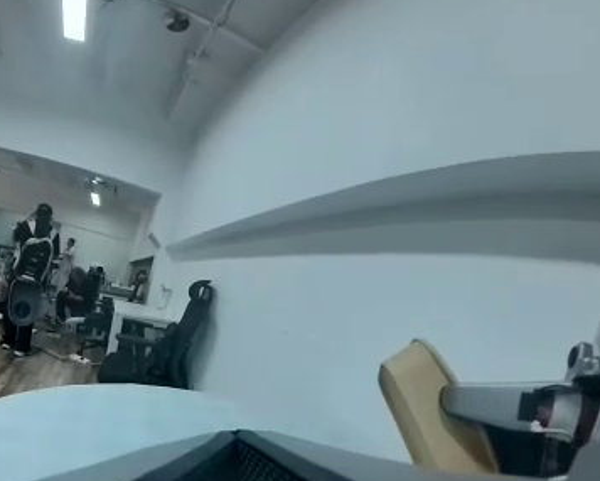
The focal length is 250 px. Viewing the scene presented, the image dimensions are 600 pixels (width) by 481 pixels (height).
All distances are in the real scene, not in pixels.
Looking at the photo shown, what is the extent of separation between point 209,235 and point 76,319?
2.711 meters

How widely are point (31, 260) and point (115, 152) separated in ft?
5.280

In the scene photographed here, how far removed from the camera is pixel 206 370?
4.530 ft

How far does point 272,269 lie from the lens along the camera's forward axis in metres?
1.252

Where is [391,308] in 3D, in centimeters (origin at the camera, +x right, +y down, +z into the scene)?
(27.4, 18.5, 74.4)

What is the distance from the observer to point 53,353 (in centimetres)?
167.5

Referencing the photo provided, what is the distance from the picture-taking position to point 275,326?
1079 millimetres

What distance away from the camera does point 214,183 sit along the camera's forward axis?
187.9cm

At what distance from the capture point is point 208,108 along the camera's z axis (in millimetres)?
2772

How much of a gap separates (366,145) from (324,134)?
0.245 meters

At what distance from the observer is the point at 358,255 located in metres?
0.912

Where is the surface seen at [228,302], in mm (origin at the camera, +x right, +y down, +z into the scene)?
(-422, 368, 1456)

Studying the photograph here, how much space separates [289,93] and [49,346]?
334.7cm

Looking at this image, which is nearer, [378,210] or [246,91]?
[378,210]

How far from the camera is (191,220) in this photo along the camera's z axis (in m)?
2.095

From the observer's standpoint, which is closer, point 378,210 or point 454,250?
point 454,250

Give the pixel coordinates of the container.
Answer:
(420, 402)

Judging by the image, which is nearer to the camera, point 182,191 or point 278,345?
point 278,345
